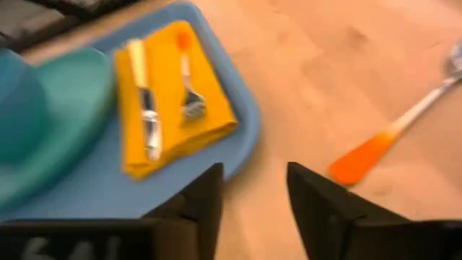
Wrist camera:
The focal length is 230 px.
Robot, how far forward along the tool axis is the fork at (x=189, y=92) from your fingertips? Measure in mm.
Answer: About 153 mm
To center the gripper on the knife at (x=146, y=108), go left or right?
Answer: Left
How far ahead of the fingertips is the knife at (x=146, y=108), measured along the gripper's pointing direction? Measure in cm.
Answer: About 15.6 cm
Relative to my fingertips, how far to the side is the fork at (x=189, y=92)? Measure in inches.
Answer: Left by 2.2 in
